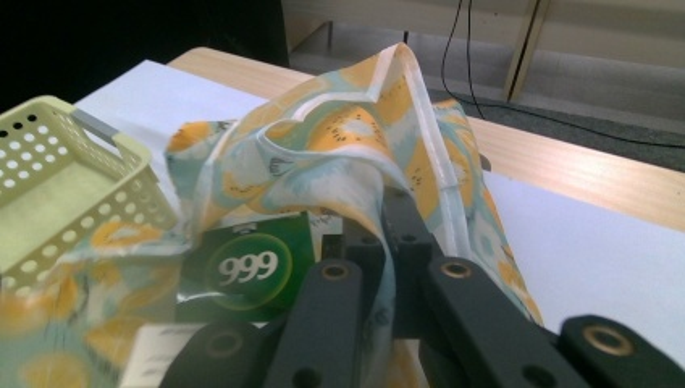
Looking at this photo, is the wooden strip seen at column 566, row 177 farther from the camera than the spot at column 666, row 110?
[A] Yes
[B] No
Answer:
B
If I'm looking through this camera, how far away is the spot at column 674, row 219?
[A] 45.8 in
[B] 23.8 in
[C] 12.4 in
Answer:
C
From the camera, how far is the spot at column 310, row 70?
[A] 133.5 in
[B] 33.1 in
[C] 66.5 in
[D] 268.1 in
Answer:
C
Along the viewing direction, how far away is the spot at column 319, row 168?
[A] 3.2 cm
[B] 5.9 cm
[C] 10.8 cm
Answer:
C
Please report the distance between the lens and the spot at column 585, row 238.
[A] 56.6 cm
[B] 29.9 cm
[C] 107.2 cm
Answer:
B
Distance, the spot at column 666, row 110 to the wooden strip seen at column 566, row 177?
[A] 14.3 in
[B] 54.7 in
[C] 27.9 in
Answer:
B
